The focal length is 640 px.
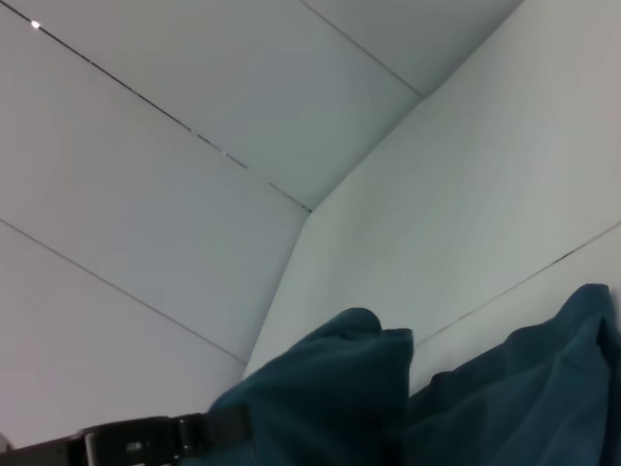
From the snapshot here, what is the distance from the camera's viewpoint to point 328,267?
1.06 m

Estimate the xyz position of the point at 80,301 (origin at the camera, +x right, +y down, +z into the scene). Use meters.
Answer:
(-0.380, 0.113, 1.068)

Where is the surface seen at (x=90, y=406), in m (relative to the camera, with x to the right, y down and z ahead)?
(-0.341, 0.269, 1.000)

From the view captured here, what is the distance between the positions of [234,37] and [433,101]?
369mm

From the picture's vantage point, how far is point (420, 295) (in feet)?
2.21

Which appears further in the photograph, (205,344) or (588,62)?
(205,344)

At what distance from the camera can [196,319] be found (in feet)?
3.79

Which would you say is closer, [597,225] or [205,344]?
[597,225]

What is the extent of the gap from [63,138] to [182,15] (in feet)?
1.03

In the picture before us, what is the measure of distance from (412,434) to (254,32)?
82.8cm

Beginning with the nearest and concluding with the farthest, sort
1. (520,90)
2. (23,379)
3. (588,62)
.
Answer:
1. (588,62)
2. (520,90)
3. (23,379)

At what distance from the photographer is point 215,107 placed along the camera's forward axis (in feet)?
4.13

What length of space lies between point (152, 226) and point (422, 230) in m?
0.60

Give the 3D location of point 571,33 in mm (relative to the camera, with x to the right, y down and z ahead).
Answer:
(296, -227, 729)

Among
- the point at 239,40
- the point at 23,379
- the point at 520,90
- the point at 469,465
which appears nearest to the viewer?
the point at 469,465

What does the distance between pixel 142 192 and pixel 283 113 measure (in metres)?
0.31

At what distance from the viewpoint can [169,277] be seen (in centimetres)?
116.8

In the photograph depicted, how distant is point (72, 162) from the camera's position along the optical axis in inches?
46.24

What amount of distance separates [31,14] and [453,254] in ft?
3.17

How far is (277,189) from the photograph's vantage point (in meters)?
1.39

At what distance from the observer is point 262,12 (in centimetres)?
109.6

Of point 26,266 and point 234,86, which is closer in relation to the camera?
point 26,266

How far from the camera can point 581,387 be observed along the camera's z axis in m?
0.37
